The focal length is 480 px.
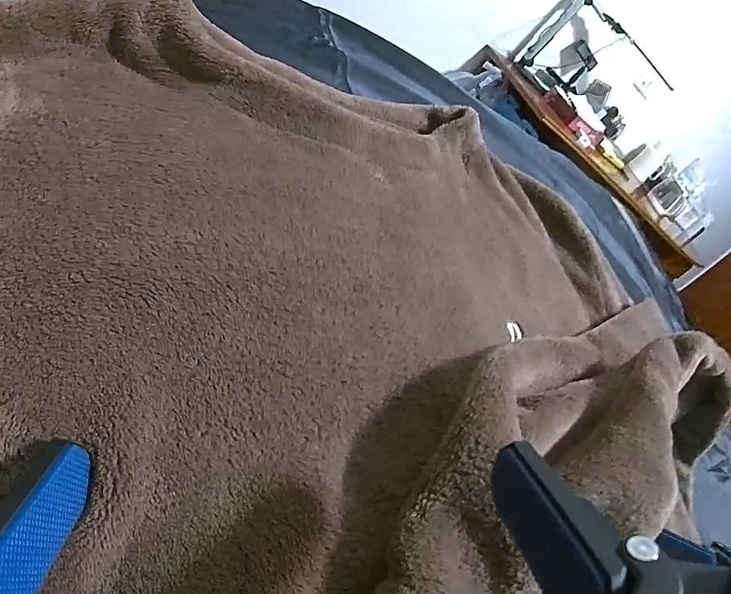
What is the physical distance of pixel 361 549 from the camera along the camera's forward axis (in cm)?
12.4

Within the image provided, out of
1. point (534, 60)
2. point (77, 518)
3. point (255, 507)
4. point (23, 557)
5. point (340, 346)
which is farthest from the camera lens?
point (534, 60)

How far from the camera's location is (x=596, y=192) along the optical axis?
65.2 centimetres

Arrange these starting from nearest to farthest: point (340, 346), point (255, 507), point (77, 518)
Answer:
point (77, 518) < point (255, 507) < point (340, 346)

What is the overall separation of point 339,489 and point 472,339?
0.331 feet

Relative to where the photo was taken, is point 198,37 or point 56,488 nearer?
point 56,488

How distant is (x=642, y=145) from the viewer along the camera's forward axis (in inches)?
81.81

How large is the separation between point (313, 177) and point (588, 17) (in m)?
1.938

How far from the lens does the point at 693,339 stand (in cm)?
26.2

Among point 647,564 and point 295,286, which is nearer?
point 647,564

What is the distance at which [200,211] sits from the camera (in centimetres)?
15.3

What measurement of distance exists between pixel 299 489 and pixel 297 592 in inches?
1.14

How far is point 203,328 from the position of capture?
13.1cm

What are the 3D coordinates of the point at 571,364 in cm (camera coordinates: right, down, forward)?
(10.6, 3.4, 23.0)

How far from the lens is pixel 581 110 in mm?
1717

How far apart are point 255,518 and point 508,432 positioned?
8.0 cm

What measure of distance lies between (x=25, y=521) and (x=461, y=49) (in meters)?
1.885

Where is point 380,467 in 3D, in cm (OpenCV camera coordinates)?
(0.6, 5.2, 14.4)

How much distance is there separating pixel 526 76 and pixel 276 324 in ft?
6.411

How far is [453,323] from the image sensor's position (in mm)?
205

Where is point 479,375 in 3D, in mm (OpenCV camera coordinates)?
(40, 27, 163)

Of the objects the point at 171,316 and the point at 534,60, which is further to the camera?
the point at 534,60

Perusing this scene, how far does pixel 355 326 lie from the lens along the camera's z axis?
6.64 inches
